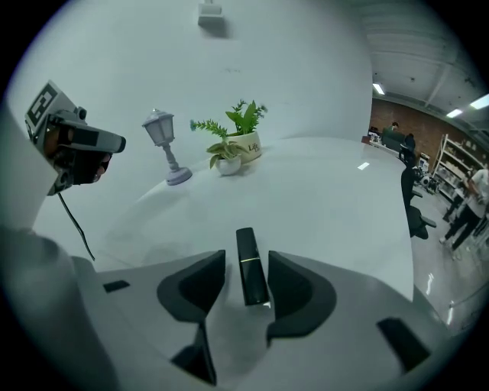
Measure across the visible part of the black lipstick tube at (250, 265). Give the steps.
Physical span ≈ 1.9 cm
Opposite edges: (239, 268), (261, 264)
Apparent span = √((261 - 239)² + (268 - 264)²) = 22 px
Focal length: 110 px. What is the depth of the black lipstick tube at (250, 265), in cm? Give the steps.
Distance from the camera = focal length × physical span / apparent span = 110 × 1.9 / 22 = 9.5 cm
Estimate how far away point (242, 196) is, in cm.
20.5
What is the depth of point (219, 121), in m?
0.393
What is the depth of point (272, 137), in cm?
52.5
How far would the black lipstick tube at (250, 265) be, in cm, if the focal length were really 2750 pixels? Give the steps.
Distance from the camera = focal length × physical span / apparent span = 2750 × 1.9 / 22 = 237.5 cm
